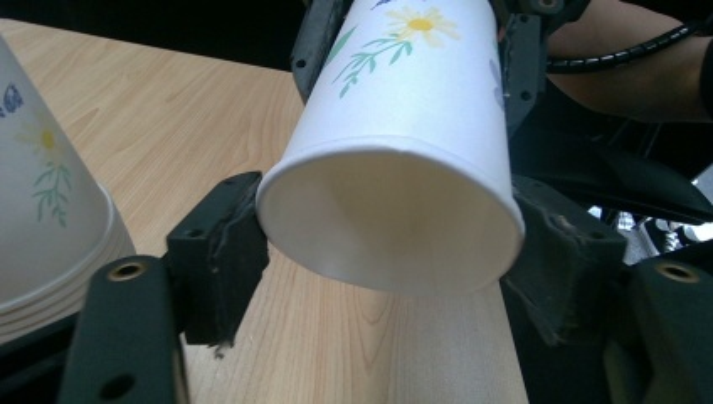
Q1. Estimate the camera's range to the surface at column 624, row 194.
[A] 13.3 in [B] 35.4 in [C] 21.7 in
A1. A

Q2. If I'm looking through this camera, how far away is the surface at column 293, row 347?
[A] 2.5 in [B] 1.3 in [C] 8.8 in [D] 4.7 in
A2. C

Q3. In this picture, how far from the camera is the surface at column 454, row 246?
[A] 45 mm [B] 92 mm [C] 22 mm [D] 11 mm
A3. B

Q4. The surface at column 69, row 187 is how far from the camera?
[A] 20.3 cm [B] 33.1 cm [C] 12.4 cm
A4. C

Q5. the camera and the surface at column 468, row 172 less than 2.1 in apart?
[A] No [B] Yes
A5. A

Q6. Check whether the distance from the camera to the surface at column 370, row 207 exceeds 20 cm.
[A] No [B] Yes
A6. A

